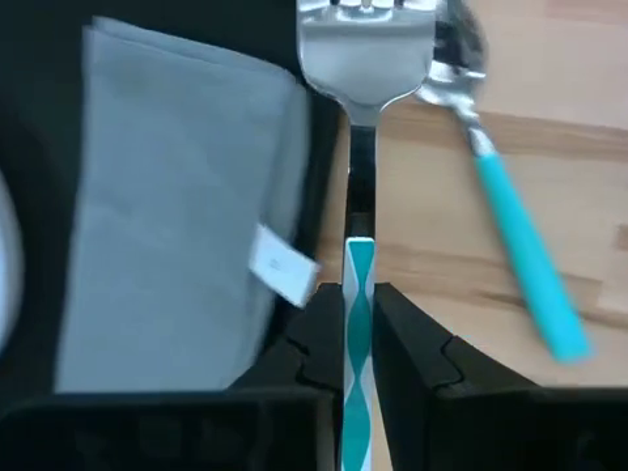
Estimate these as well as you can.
i need the depth for the fork located at (359,59)
(in cm)
Answer:
9.1cm
Okay, the teal-handled spoon located at (517,249) versus the folded grey napkin located at (170,196): which one's closer to the camera?
Answer:
the teal-handled spoon
Depth to the point at (441,39), please. (in cm)
Answer:
19.3cm
From the camera's point of view, is the point at (336,63) more than 4cm away?
Answer:
yes
Judge whether the point at (538,331) lies more than 30cm away from the camera.
Answer:
no
